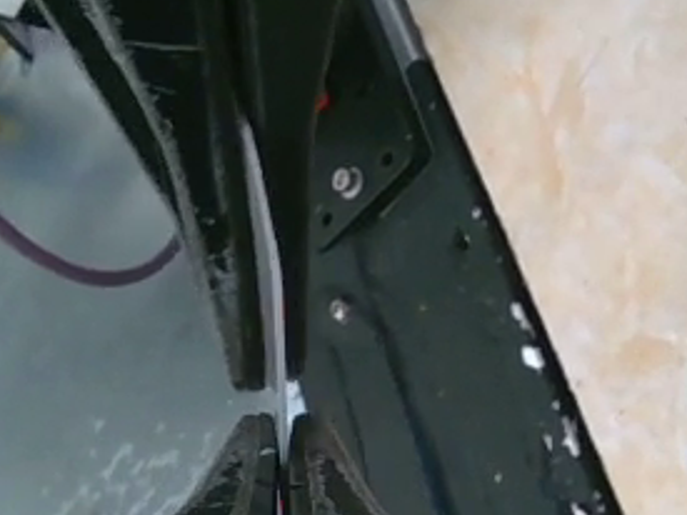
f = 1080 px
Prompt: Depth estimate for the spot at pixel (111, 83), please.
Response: I'd estimate 16.4 centimeters.

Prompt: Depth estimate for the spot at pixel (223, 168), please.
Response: I'd estimate 13.3 centimeters.

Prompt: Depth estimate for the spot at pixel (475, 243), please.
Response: I'd estimate 40.6 centimeters.

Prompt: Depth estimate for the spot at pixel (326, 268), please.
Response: I'd estimate 46.3 centimeters.

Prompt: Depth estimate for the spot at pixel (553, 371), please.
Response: I'd estimate 36.8 centimeters.

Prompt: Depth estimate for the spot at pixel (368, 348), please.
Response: I'd estimate 43.1 centimeters.

